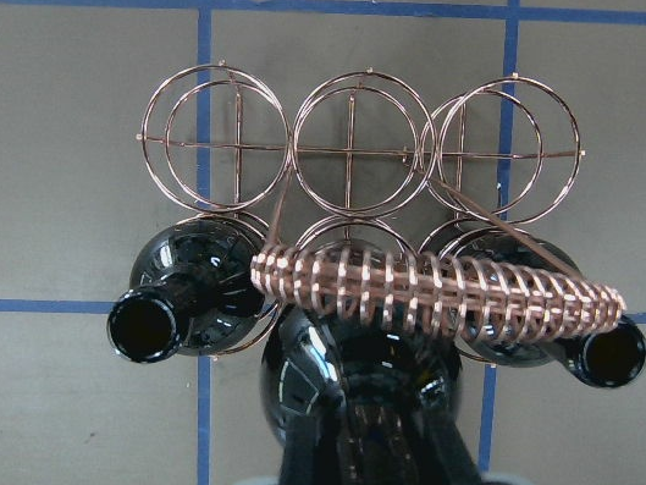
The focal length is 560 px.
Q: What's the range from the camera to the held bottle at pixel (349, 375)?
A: approximately 16.6 centimetres
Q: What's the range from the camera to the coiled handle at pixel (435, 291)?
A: approximately 12.9 centimetres
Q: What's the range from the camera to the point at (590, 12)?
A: approximately 42.9 centimetres
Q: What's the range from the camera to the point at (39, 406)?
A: approximately 47.1 centimetres
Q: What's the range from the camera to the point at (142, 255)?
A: approximately 28.7 centimetres
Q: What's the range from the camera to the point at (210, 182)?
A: approximately 44.6 centimetres
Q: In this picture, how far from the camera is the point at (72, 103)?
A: approximately 43.6 centimetres
